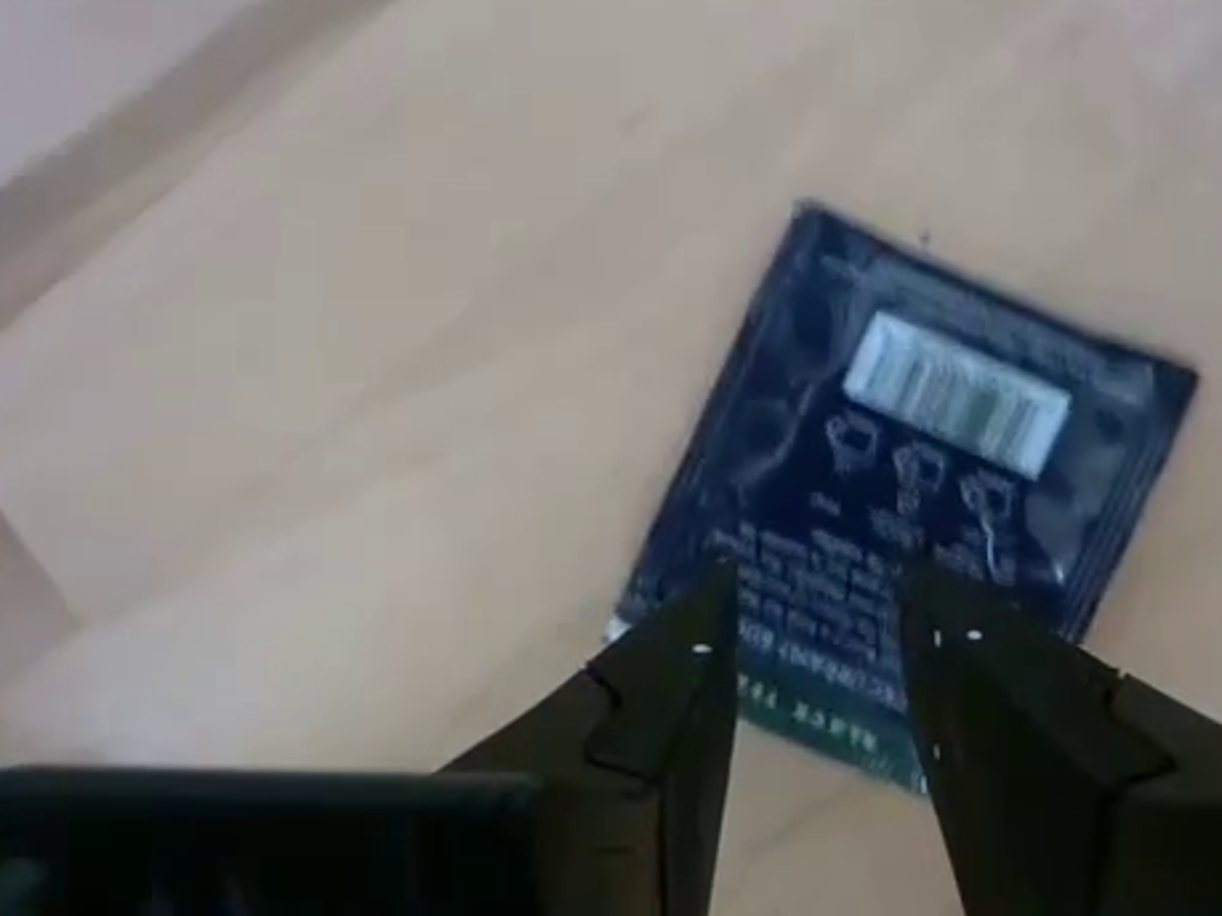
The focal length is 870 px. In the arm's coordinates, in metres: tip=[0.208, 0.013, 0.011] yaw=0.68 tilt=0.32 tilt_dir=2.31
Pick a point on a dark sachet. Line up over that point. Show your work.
Dark sachet: at (917, 469)
Going straight down, the gripper lands at: (786, 581)
Offset right in the image ≈ 0.019 m
Offset up in the image ≈ 0.016 m
Image right, in the arm's axes = (cos(yaw), sin(yaw)) = (cos(0.68), sin(0.68)) = (0.778, 0.629)
Image up, in the arm's axes = (-sin(yaw), cos(yaw)) = (-0.629, 0.778)
Move = offset right × image right + offset up × image up = 0.019 × (0.778, 0.629) + 0.016 × (-0.629, 0.778) = (0.005, 0.024) m
Goal = tip + move = (0.208, 0.013) + (0.005, 0.024) = (0.213, 0.037) m
Length of the move = √(0.005² + 0.024²) = 0.025 m
Lined up before moving (within 0.02 m)? 0.025 ≥ 0.02, so no
